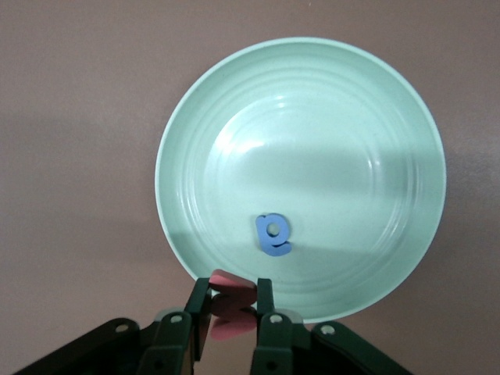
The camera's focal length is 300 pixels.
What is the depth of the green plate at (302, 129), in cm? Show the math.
Actual span ≈ 19.5 cm
Edge pixels: (169, 120), (436, 226)
Apparent span = sqrt((436 - 169)^2 + (226 - 120)^2) = 287 px
Depth = focal length * actual span / apparent span = 300 * 19.5 / 287 = 20.4 cm
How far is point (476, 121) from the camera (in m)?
0.216
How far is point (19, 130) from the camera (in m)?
0.249
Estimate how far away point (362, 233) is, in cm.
22.9
